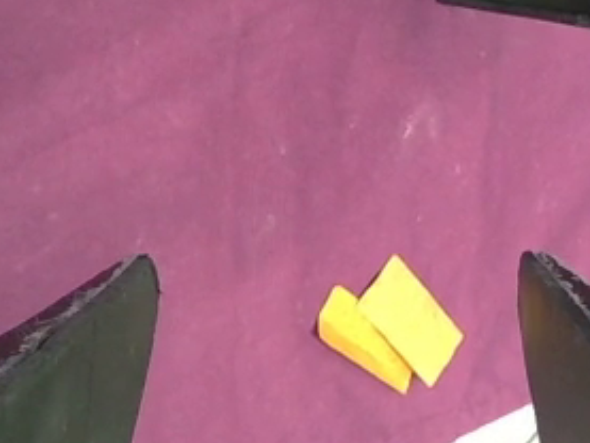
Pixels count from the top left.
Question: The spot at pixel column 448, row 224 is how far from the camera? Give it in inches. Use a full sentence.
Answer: Along the camera's viewing axis, the spot at pixel column 448, row 224 is 12.9 inches out.

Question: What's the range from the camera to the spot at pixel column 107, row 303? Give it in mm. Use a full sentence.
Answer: The spot at pixel column 107, row 303 has a depth from the camera of 123 millimetres.

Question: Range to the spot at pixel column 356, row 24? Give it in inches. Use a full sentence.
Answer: The distance from the camera to the spot at pixel column 356, row 24 is 10.6 inches.

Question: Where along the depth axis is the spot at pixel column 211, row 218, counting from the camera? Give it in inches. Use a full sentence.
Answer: The estimated depth of the spot at pixel column 211, row 218 from the camera is 10.1 inches.

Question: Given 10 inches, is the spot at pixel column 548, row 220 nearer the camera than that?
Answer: nope

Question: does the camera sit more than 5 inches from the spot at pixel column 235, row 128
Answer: yep

